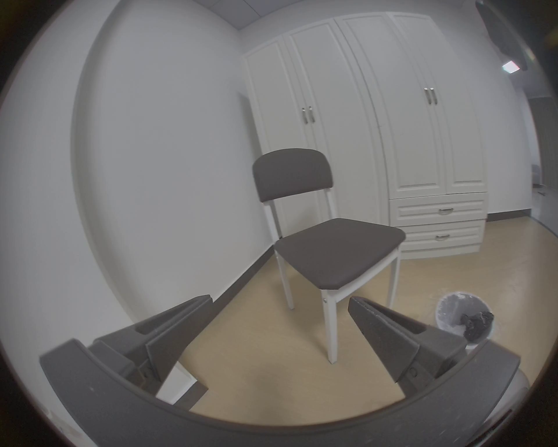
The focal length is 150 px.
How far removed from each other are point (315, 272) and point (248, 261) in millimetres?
871

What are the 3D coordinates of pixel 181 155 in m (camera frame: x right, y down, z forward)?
(-0.540, -0.385, 0.711)

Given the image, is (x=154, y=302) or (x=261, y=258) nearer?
(x=154, y=302)

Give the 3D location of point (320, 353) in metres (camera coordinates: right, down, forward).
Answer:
(0.176, 0.530, 0.488)

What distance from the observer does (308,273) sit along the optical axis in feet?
1.212

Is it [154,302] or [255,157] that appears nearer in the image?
[154,302]

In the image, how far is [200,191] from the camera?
82.3cm

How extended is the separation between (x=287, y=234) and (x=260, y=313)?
2.027 ft

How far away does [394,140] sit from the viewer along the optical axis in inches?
26.07

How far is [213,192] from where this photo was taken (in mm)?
910

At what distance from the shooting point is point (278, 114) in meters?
0.887

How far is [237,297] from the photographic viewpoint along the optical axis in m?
0.963

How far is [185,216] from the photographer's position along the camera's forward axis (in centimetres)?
73.5

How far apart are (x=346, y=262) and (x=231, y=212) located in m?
0.866

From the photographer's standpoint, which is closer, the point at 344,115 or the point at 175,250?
the point at 175,250

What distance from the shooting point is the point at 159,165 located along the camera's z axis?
1.969 ft

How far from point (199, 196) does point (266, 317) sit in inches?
31.01

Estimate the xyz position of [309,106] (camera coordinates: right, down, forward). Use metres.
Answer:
(0.202, -0.739, 0.791)

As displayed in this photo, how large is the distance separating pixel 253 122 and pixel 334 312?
1633mm

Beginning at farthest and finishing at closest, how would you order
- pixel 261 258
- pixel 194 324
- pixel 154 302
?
pixel 261 258 > pixel 154 302 > pixel 194 324

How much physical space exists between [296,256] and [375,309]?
40.2 centimetres

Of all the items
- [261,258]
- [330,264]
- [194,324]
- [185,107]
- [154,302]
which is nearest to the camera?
[194,324]

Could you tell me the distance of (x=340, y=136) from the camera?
2.595 ft
